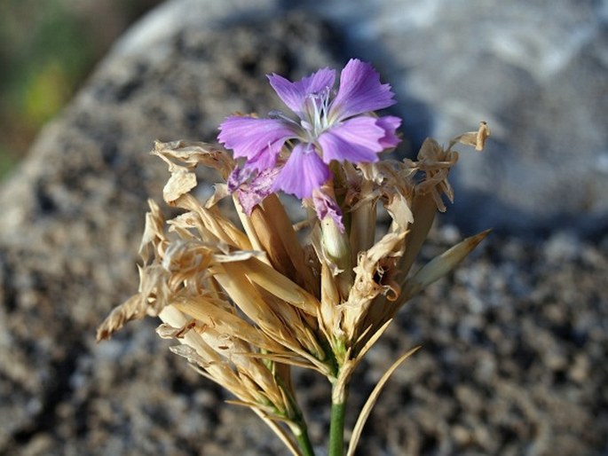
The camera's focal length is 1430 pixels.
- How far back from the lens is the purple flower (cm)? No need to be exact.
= 18
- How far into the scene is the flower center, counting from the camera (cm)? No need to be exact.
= 18
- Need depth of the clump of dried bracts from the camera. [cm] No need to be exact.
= 18
